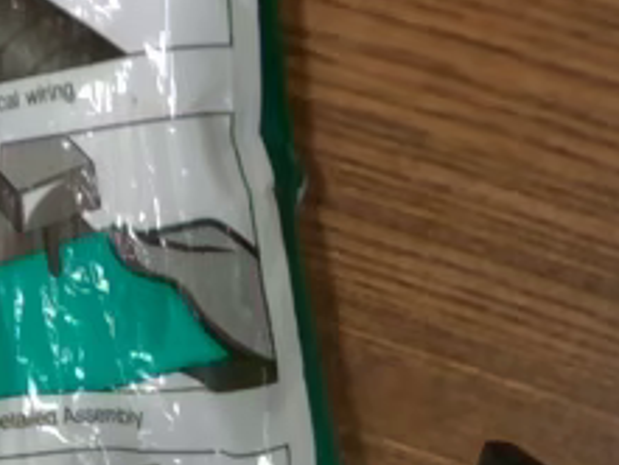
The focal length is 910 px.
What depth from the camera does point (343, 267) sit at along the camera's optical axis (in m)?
0.144

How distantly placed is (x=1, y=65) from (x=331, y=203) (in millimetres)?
54

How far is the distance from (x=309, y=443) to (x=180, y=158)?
0.045 m

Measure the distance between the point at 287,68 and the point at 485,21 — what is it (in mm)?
30

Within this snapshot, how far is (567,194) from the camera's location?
0.144m

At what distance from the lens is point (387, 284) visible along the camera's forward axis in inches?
5.69

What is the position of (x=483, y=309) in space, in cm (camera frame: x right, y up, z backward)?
(2.5, -1.1, -14.6)

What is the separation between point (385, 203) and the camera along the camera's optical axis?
0.469 ft

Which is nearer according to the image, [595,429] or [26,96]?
[26,96]

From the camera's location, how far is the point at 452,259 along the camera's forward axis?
145 millimetres

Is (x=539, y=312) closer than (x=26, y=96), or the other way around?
(x=26, y=96)

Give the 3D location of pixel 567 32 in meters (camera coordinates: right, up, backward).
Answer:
(0.038, 0.030, -0.141)

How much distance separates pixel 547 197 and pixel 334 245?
0.106 feet

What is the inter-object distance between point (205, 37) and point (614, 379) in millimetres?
80

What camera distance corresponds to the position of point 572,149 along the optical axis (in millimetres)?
144

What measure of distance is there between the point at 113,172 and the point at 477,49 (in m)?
0.058

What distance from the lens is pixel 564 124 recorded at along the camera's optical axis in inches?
5.63

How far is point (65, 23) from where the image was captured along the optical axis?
0.124 metres

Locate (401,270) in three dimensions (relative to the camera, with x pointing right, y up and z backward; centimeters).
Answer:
(1.3, -0.5, -14.5)

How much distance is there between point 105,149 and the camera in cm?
12.7
